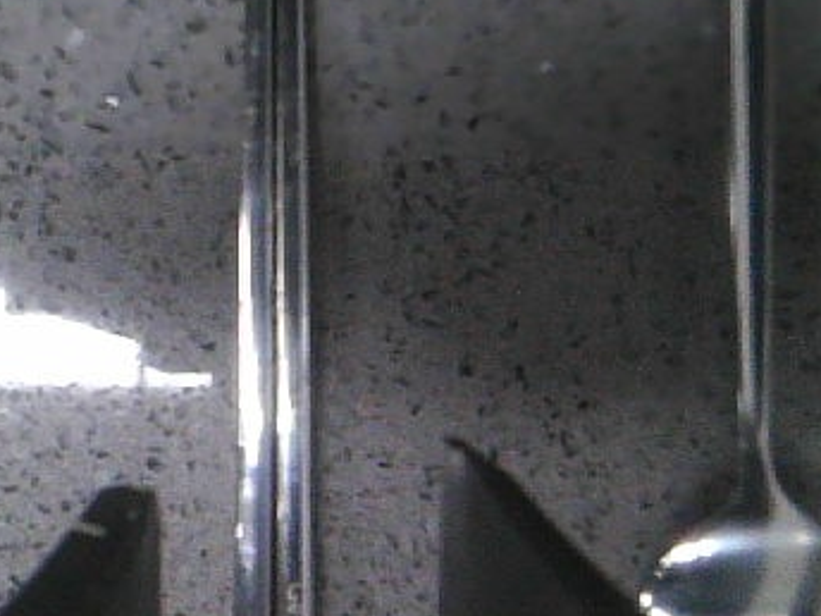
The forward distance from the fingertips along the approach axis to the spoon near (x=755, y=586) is 0.07 m.
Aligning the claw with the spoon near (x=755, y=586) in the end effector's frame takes 0.08 m to the right and 0.06 m down.
